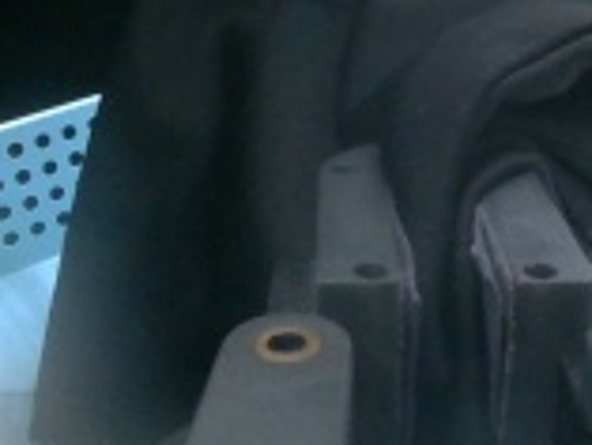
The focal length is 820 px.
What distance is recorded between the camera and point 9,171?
43.8 centimetres

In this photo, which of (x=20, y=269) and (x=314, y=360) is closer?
(x=314, y=360)

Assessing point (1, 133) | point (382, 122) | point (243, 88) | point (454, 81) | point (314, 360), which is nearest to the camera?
point (314, 360)

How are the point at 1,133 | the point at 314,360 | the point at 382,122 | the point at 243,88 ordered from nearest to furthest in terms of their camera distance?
the point at 314,360
the point at 382,122
the point at 243,88
the point at 1,133

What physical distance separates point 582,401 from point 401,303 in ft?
0.062

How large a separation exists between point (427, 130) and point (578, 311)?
37mm

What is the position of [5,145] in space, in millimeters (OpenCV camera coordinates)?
(-150, -41, 433)

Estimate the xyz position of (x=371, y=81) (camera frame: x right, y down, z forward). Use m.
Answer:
(0.014, -0.025, 0.145)

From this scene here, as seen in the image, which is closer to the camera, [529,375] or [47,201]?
[529,375]

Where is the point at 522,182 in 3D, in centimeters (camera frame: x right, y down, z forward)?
(2.9, -0.5, 10.2)

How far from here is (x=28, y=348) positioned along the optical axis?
0.403 metres

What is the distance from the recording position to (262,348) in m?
0.073

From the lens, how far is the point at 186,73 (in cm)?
17.2

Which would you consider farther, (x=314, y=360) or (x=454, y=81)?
(x=454, y=81)

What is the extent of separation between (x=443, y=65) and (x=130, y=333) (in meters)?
0.092

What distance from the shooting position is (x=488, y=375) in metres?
0.086

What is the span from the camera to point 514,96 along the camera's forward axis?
0.102 meters

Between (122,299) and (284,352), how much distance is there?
0.106 meters

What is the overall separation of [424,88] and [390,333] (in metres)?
0.044

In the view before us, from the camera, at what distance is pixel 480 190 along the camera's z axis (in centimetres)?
10.1

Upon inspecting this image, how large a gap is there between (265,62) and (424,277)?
0.271 ft

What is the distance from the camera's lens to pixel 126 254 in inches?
6.74

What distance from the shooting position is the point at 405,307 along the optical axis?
0.081 metres
